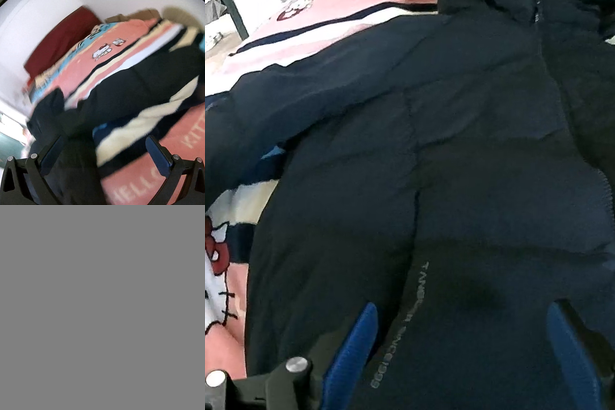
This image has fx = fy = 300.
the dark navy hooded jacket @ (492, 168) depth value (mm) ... 198
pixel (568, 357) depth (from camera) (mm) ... 77
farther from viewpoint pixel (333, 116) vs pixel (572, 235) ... pixel (333, 116)
